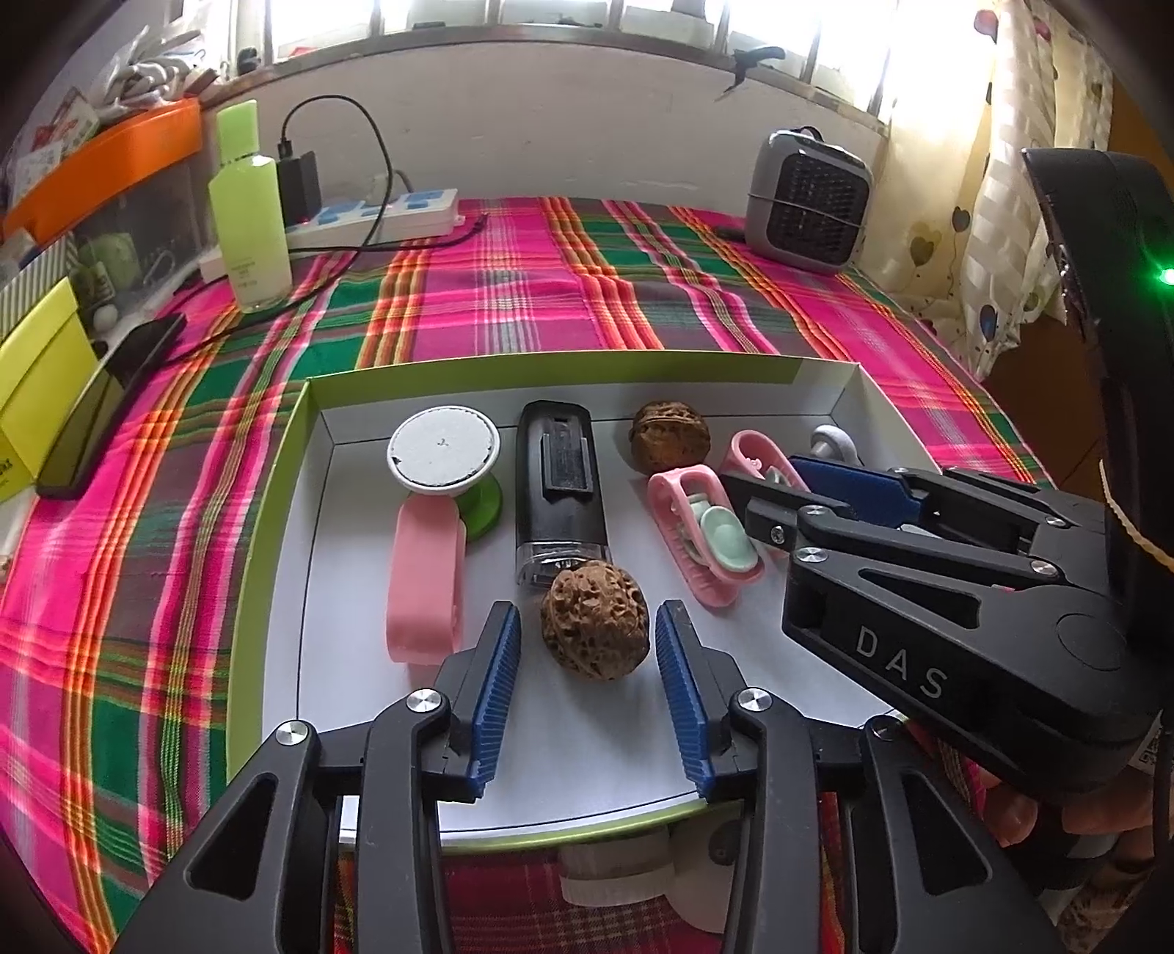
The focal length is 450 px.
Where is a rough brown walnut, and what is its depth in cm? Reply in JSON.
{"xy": [593, 607], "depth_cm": 10.6}
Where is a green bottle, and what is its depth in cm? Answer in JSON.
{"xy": [250, 230], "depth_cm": 19.4}
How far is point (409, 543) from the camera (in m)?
0.115
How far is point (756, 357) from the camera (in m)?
0.173
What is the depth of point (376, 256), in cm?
28.6
